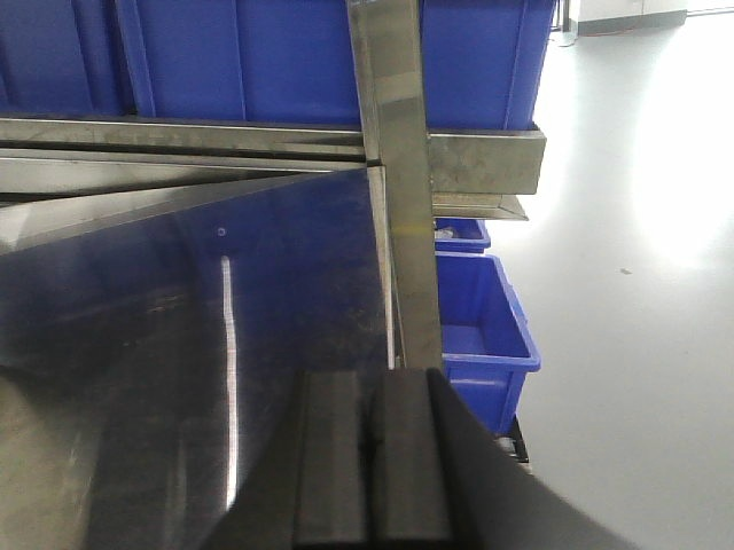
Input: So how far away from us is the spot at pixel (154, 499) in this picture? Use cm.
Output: 26.0
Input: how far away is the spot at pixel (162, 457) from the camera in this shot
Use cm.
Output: 27.9
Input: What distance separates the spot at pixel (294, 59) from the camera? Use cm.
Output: 58.7
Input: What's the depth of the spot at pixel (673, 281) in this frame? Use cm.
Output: 151.3
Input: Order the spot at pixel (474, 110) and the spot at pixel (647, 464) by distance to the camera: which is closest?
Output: spot at pixel (474, 110)
